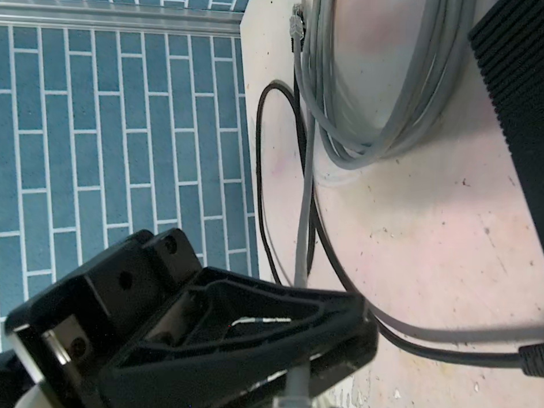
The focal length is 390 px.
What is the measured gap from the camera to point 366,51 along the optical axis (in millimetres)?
283

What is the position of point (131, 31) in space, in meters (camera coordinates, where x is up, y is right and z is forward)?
(0.288, -0.249, 0.714)

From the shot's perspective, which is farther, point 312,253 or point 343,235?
point 312,253

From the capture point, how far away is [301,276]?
45.1 cm

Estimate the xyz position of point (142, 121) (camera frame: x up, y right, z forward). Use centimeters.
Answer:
(13.6, -22.9, 71.1)

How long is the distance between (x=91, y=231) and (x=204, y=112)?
0.280 meters

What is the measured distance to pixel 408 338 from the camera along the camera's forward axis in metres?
0.255

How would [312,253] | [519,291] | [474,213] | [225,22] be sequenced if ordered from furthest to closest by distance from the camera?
[225,22], [312,253], [474,213], [519,291]

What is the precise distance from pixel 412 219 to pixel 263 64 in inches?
15.55

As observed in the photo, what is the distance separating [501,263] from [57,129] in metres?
0.697

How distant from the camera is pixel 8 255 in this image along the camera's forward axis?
0.649 meters

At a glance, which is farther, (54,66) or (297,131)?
(54,66)

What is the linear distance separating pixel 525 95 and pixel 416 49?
0.282 ft

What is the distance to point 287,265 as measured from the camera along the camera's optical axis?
516mm

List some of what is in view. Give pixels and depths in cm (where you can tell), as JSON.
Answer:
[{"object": "coil", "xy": [388, 23], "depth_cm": 25.4}, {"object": "grey cable", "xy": [302, 229]}, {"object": "black cable", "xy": [451, 357]}]

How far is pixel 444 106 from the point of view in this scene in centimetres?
20.7

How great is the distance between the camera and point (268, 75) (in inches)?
21.27

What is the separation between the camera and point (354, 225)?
32.2cm
